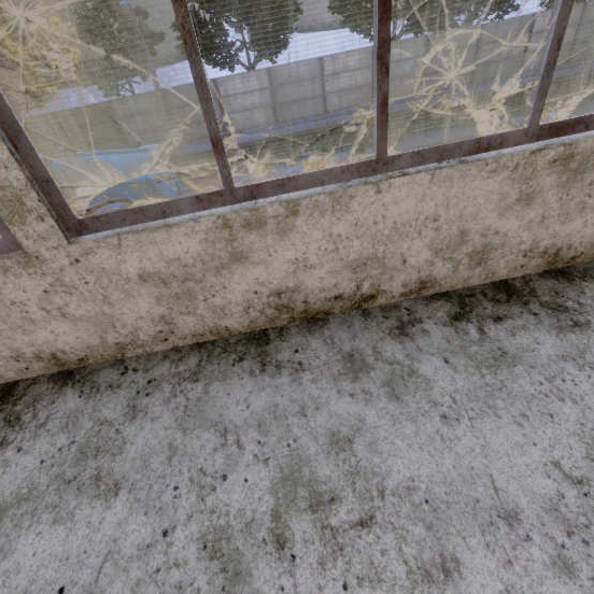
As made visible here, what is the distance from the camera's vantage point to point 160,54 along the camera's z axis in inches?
2715

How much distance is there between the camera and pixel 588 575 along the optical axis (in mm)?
1149

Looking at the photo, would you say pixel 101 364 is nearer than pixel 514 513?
No

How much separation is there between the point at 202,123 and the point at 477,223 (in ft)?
67.8

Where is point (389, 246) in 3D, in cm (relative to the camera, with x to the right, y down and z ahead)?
(49, -27, 187)

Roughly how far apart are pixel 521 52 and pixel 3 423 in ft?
88.3

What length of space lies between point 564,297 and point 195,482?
84.7 inches

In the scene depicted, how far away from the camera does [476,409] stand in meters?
1.58

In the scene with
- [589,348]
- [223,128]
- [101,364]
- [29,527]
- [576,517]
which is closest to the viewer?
[576,517]

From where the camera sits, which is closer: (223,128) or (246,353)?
(246,353)

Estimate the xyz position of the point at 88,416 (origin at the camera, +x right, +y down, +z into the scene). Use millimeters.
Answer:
(-1103, 630, 1803)

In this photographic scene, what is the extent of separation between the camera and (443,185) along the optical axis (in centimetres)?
169

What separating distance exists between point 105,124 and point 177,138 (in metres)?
3.76

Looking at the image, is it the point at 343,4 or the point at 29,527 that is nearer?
the point at 29,527

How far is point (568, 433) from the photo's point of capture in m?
1.46

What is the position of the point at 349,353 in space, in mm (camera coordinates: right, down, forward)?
(279, 302, 1898)

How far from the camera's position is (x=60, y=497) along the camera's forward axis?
1511mm

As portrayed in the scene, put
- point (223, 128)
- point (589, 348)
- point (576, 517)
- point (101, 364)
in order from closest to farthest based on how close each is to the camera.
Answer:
point (576, 517) → point (589, 348) → point (101, 364) → point (223, 128)

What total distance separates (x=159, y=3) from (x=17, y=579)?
9166 centimetres

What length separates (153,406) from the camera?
180cm

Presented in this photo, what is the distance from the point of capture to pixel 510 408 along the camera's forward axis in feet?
5.14

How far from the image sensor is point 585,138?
1.66 metres

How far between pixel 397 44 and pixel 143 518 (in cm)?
2300
